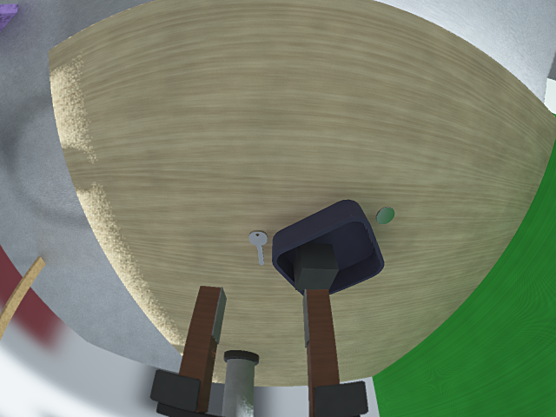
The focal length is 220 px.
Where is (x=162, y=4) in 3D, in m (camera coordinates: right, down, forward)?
(-0.093, -0.165, 0.103)

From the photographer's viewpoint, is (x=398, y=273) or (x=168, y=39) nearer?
(x=168, y=39)

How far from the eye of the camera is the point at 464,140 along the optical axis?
0.168m

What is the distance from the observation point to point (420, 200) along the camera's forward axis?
8.28 inches

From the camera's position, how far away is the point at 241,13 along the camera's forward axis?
0.382 ft

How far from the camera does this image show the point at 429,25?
0.109m

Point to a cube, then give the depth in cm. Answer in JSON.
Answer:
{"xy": [314, 267], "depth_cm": 20.7}

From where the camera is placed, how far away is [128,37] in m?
0.115

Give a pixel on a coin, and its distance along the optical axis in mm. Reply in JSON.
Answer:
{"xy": [385, 215], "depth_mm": 219}

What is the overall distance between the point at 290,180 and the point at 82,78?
24.1 cm

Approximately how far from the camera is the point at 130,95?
0.145 meters

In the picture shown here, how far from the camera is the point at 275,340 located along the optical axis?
1.312ft

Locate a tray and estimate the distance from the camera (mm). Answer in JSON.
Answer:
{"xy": [342, 240], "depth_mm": 236}

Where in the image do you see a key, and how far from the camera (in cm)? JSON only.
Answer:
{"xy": [259, 242], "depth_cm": 23.6}

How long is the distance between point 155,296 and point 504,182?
1.914ft

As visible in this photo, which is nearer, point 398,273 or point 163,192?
point 163,192

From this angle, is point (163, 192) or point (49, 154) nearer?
point (163, 192)

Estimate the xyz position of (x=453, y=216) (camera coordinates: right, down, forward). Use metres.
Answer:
(0.234, 0.011, 0.225)

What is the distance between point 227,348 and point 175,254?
33.2 cm

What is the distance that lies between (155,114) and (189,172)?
0.210ft

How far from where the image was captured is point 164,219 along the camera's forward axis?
22.1cm
